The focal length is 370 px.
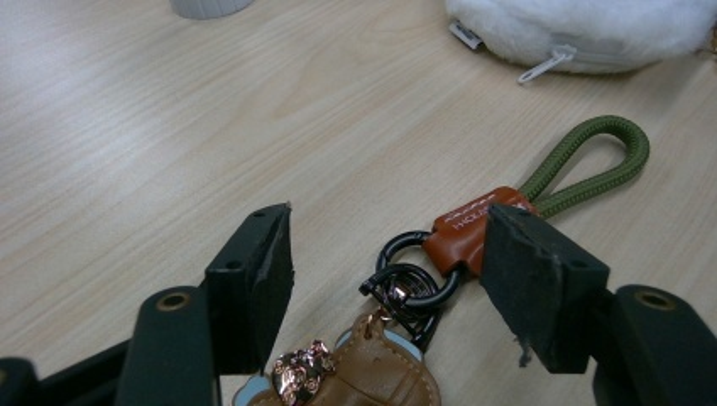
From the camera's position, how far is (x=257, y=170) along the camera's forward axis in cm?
15.6

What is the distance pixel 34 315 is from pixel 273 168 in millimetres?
96

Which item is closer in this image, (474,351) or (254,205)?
(474,351)

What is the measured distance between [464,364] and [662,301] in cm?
5.9

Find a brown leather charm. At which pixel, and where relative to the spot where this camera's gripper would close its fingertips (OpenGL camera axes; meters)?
[372,374], offset (-0.006, -0.040, 0.012)

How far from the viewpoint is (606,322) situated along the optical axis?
0.208 ft

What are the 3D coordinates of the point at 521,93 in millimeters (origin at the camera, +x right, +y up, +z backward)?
(79, 53, -176)

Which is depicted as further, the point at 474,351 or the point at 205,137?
the point at 205,137

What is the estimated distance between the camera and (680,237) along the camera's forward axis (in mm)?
128

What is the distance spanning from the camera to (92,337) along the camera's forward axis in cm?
11.7

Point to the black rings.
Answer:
[406, 281]

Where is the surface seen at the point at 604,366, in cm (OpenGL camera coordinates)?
(4.3, -2.8, -6.3)

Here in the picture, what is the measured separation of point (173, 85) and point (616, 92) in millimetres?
223

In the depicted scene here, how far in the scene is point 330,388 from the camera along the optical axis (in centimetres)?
10.1

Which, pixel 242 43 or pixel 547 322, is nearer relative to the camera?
pixel 547 322

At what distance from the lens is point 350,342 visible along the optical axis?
10.8 centimetres

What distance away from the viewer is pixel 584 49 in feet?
0.544

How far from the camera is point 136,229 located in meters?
0.141

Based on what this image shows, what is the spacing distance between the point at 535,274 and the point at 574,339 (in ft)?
0.043
